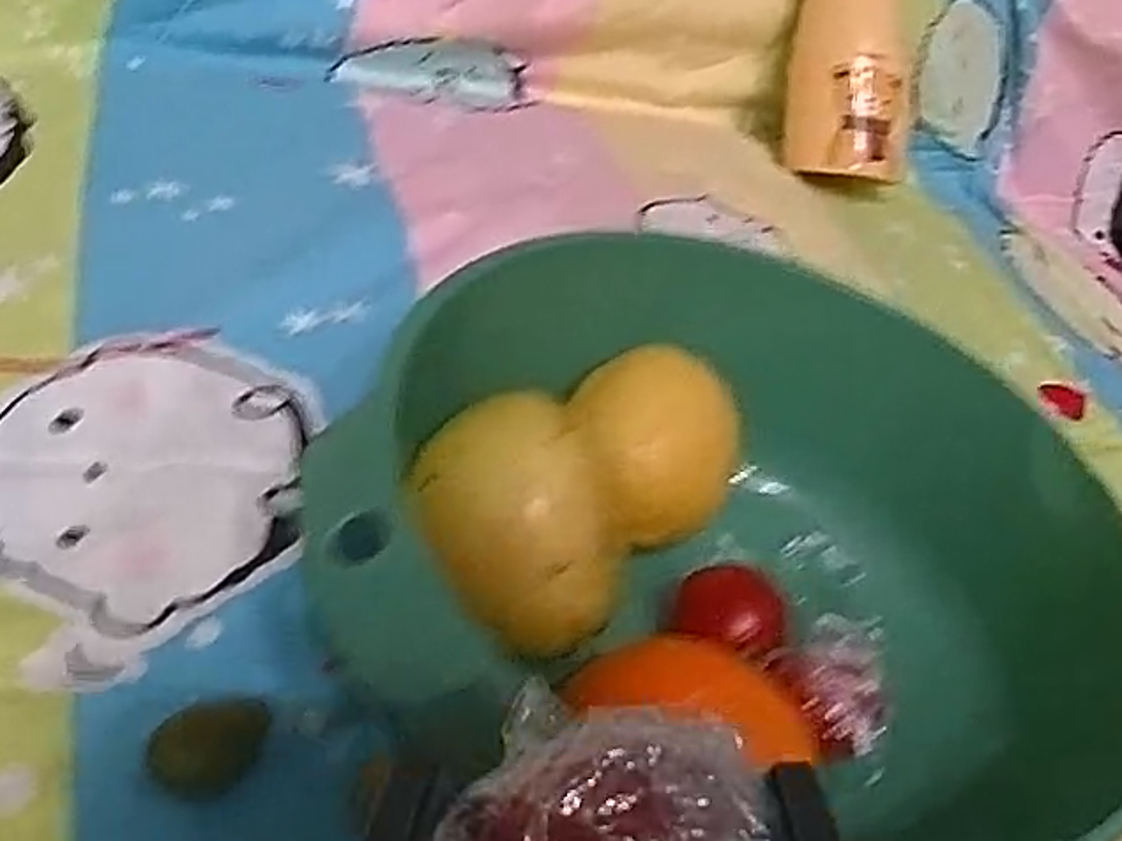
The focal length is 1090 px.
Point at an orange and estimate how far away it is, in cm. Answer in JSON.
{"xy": [667, 670], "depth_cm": 22.5}
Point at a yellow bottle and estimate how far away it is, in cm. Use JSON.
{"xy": [854, 103], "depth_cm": 53.4}
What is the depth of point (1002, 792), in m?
0.26
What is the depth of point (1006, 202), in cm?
71.5
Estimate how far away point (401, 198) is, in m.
0.40
